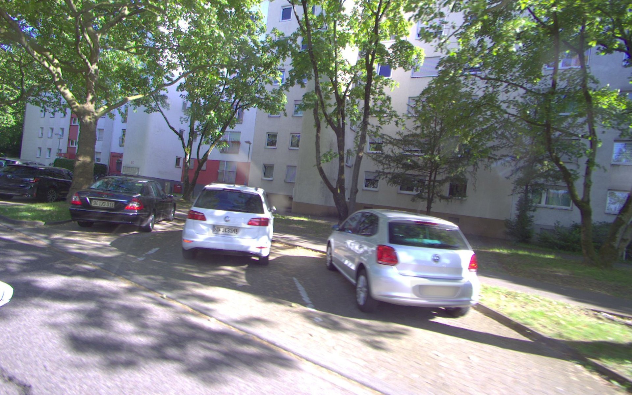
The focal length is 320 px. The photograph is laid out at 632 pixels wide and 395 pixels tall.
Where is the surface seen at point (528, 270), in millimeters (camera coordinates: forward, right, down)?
(9799, 6371, 1856)

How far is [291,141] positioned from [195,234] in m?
23.2

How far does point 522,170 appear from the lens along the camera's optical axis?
724 inches

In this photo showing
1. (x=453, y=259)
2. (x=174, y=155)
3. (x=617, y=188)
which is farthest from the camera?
(x=174, y=155)

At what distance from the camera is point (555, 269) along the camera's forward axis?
10.1 metres

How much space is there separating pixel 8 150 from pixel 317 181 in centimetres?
7132

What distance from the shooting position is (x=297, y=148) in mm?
28038

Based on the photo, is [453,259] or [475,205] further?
[475,205]

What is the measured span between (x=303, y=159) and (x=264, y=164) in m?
7.63

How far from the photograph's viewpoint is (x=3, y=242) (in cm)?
622

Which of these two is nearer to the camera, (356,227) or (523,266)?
(356,227)

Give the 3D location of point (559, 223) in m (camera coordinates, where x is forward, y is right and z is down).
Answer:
(17.28, 12.86, 0.88)

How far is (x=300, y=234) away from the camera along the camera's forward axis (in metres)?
11.8

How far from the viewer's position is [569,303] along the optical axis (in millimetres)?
6089

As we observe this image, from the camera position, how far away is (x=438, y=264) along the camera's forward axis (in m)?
4.28

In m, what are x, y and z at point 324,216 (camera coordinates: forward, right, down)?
(22.42, 0.51, 0.66)

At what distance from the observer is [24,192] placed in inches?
471

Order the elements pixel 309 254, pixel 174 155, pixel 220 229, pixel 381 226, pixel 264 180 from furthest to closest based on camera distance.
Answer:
1. pixel 174 155
2. pixel 264 180
3. pixel 309 254
4. pixel 220 229
5. pixel 381 226

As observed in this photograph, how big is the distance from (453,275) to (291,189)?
2401cm

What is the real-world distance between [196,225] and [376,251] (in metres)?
3.47

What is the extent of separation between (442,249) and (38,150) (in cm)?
5957

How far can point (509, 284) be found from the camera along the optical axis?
729 centimetres

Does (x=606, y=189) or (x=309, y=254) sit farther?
(x=606, y=189)
